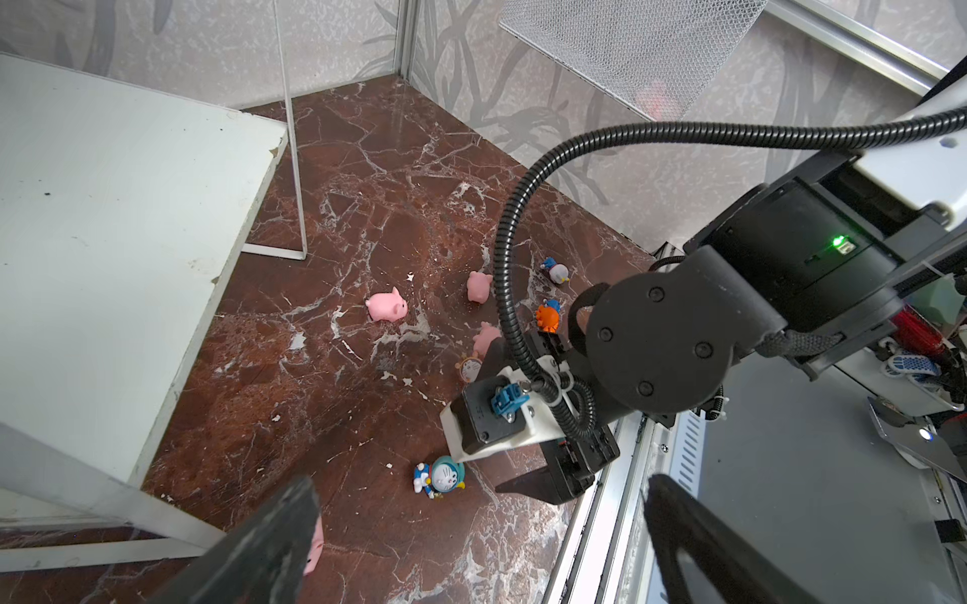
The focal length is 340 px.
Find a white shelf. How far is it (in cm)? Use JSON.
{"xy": [104, 210], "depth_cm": 21.1}
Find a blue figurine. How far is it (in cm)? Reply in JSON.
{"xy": [439, 476], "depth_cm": 31.5}
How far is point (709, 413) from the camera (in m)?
0.491
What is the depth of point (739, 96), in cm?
55.9
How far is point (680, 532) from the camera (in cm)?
7.8
